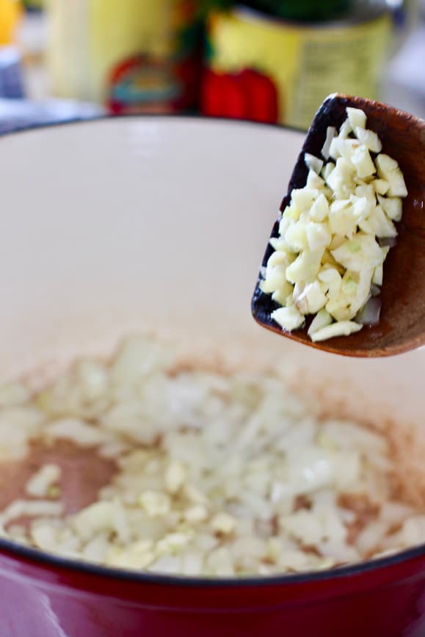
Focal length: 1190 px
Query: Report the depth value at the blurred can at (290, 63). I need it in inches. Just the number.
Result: 25.0
